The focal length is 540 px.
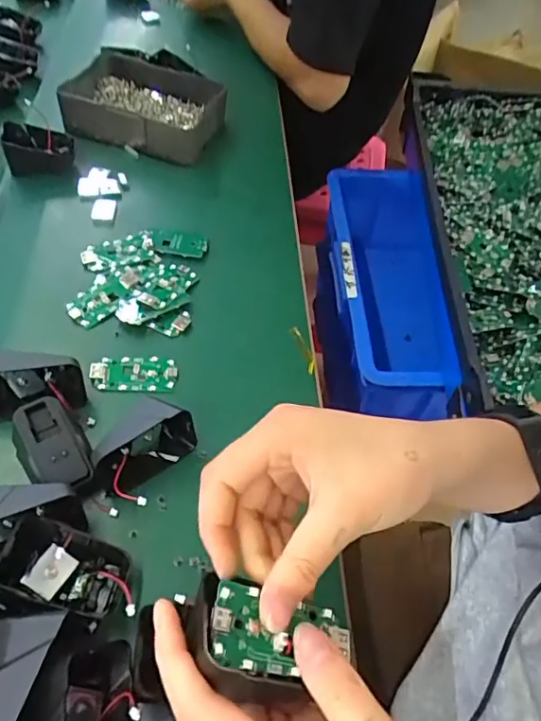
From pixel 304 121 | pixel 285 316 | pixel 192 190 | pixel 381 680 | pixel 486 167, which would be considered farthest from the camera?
pixel 304 121

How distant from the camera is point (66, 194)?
54.9 cm

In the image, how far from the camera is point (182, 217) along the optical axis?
0.548m

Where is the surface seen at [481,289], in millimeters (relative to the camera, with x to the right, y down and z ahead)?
(246, -83, 628)

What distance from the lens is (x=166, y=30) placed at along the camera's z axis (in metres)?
0.798

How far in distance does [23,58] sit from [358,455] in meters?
0.693

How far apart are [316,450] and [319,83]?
595 millimetres

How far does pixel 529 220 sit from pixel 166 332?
49.5cm

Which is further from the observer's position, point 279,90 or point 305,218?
point 305,218

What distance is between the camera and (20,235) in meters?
0.515

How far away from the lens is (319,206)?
100.1cm

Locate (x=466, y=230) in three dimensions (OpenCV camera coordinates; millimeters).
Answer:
(238, -158, 654)

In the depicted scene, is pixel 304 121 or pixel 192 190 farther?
pixel 304 121

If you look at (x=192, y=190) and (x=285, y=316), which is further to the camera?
(x=192, y=190)

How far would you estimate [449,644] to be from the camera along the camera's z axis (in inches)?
14.83

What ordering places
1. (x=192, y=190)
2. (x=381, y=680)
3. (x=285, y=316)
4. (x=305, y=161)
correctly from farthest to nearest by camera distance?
1. (x=305, y=161)
2. (x=192, y=190)
3. (x=285, y=316)
4. (x=381, y=680)

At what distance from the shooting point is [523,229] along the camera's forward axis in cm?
67.0

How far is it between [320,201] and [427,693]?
817mm

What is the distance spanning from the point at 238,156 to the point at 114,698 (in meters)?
0.539

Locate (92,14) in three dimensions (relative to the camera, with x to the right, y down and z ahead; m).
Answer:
(-0.280, -0.543, 0.847)

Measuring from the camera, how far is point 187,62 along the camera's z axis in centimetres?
69.1

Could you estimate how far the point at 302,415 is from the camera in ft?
0.820

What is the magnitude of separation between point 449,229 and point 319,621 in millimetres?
534
